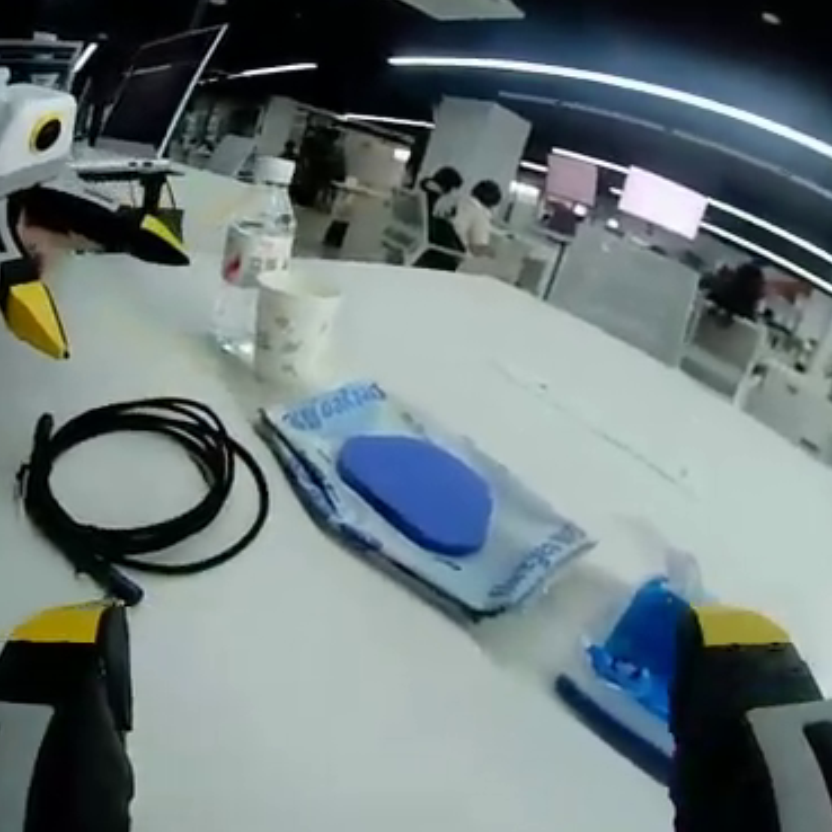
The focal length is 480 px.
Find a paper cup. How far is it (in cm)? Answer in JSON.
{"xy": [298, 305], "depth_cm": 35.1}
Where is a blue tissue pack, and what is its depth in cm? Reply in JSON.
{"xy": [384, 479], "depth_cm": 29.2}
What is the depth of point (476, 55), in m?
3.693
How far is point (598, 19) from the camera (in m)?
2.486
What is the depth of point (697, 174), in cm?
344.8
